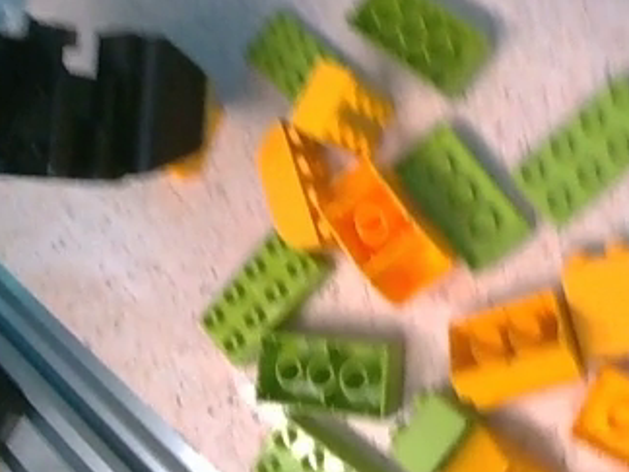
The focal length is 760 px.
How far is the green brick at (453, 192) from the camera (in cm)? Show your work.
Real span ≈ 6.4 cm
Opposite edges: (416, 146), (506, 256)
Span in pixels = √((506 − 416)² + (256 − 146)²) = 142 px
Depth = focal length × real span ÷ span in pixels = 760 × 6.4 ÷ 142 = 34.3 cm
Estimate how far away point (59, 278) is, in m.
0.44
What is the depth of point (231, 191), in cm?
40.0
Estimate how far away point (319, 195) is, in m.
0.34
